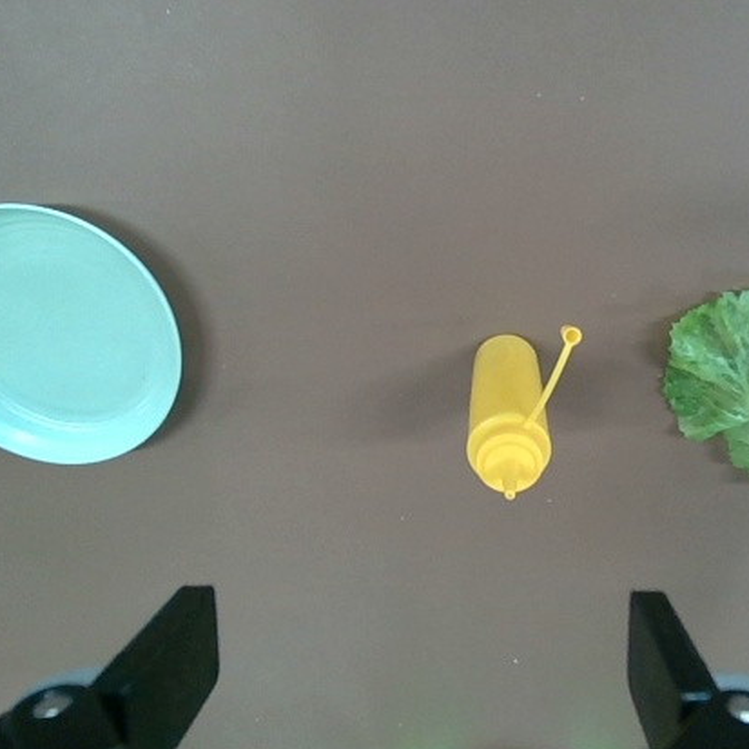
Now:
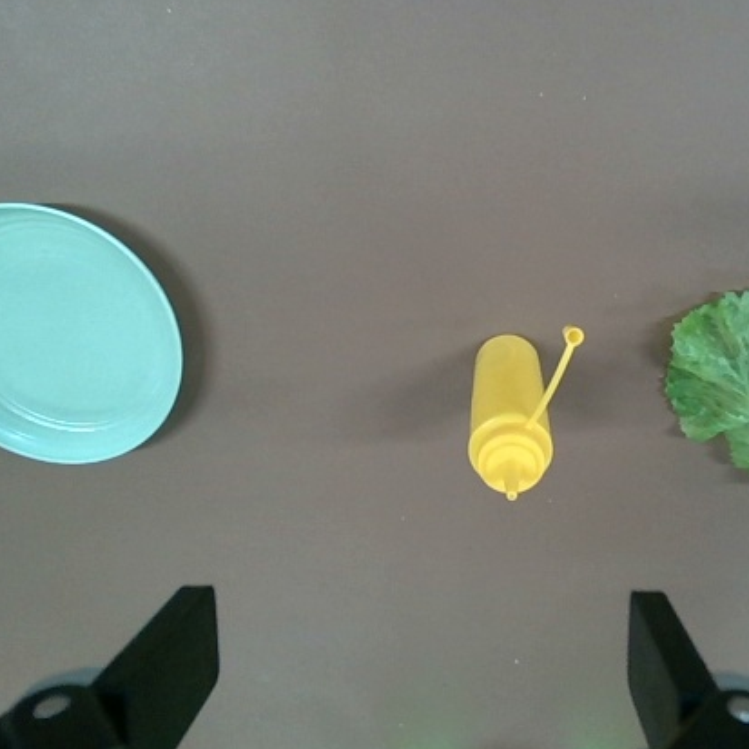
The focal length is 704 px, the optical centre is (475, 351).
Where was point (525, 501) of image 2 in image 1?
[523, 500]
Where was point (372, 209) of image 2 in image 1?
[371, 209]
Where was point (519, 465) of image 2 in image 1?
[517, 464]
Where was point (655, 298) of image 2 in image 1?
[653, 297]
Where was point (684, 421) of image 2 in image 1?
[683, 421]
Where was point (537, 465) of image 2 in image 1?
[536, 464]
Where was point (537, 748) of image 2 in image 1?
[537, 747]
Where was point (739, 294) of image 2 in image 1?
[737, 294]
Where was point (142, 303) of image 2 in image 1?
[141, 304]
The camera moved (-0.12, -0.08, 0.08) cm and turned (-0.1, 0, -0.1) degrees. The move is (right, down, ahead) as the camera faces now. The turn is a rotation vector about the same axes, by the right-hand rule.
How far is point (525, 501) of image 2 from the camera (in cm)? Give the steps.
Match in image 1: (523, 500)
Lens distortion: small
With the camera's turn undone = (523, 500) rotated by (0.1, 0, 0.1) degrees = (523, 499)
Disparity in x = 523 − 525 = -2 px, too small to triangulate
Estimated depth ≈ 56.8 cm
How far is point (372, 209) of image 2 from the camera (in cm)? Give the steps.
Match in image 1: (371, 209)
Lens distortion: small
With the camera's turn undone = (371, 209) rotated by (0.1, 0, 0.1) degrees = (371, 208)
Disparity in x = 371 − 372 = -1 px, too small to triangulate
Estimated depth ≈ 48.5 cm
